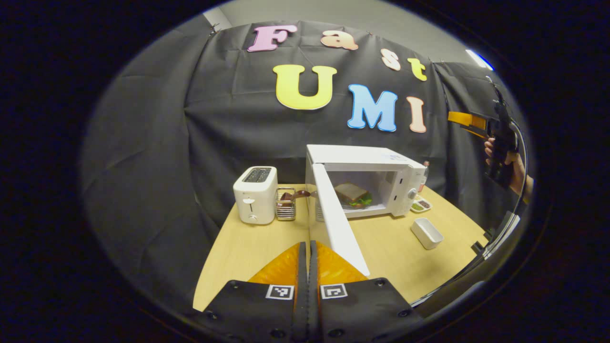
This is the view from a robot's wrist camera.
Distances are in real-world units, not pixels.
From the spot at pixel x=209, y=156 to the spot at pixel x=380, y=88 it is 1.13 metres.
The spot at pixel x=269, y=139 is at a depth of 0.76 metres.
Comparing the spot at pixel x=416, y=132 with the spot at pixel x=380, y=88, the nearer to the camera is the spot at pixel x=380, y=88.
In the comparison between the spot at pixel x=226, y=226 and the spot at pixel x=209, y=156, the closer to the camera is the spot at pixel x=226, y=226.
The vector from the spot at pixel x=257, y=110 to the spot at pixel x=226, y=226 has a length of 0.63 metres.
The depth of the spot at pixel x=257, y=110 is 0.69 metres.
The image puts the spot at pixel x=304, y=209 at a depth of 0.63 metres.
